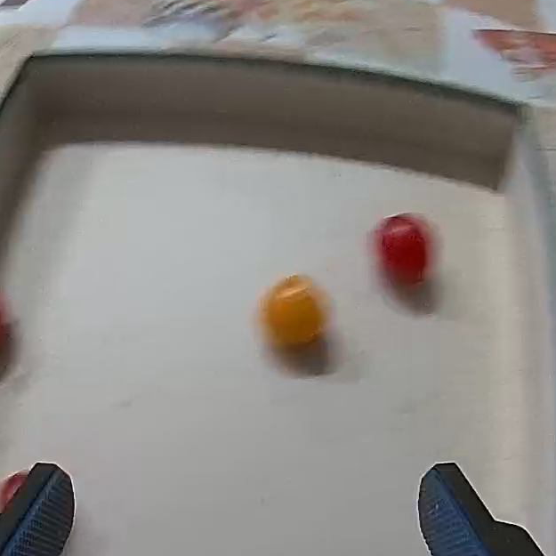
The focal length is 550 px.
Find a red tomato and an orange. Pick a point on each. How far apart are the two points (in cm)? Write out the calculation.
Red tomato: at (401, 240), depth ≈ 17.9 cm
Orange: at (293, 312), depth ≈ 17.0 cm
Difference across the image ≈ 4.5 cm
Depth difference = 17.9 − 17.0 = 0.9 cm
Total distance = √(difference across the image² + depth difference²) = √(4.5² + 0.9²) = 4.6 cm
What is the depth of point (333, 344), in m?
0.184
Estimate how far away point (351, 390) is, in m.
0.178
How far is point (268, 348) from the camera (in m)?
0.184
